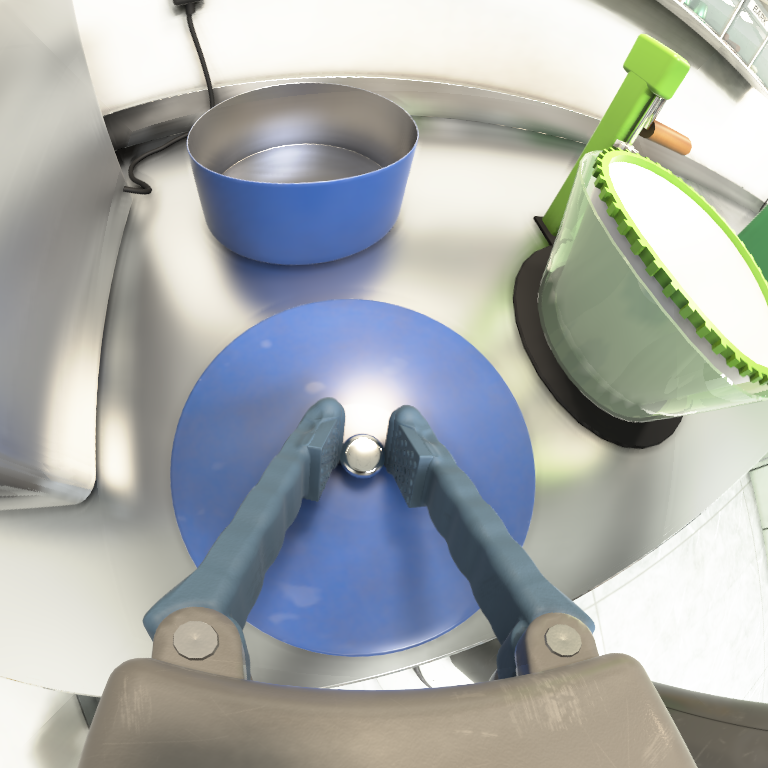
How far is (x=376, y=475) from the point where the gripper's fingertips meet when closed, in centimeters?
2.3

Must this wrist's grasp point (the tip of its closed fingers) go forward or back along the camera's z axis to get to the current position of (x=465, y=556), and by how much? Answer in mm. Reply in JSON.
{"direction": "back", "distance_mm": 68}

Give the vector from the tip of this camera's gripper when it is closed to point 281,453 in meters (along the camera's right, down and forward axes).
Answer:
(-0.028, 0.002, -0.046)

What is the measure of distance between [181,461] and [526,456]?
18.6 centimetres

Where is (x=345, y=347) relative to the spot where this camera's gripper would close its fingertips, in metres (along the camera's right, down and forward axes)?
(-0.012, -0.044, 0.032)

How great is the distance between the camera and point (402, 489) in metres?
0.153

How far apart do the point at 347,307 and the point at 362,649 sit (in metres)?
0.187

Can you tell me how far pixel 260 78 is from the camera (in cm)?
33.5

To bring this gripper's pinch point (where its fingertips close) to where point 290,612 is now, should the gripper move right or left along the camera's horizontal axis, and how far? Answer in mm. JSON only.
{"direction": "left", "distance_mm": 34}

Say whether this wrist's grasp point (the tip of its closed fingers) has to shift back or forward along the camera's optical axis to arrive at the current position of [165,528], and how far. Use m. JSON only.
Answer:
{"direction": "forward", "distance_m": 0.023}

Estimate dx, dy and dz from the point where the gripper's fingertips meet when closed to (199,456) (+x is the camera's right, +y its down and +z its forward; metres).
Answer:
(-0.084, 0.014, -0.004)

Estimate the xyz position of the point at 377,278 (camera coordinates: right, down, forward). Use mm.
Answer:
(-5, -86, 298)

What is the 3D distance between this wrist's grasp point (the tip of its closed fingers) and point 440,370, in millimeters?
63

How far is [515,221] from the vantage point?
0.361m

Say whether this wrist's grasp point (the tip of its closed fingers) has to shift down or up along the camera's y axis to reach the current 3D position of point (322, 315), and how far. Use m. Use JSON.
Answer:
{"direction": "up", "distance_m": 0.063}

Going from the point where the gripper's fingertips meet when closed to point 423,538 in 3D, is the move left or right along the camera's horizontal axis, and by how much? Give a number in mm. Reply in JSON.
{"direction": "right", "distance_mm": 29}

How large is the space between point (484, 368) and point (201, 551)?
18.4cm

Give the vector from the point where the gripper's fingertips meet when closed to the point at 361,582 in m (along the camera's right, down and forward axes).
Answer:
(-0.001, 0.070, -0.016)

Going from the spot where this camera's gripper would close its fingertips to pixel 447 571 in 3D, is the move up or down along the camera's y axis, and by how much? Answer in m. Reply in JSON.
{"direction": "down", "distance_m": 0.069}

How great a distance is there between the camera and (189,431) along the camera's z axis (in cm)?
17.5
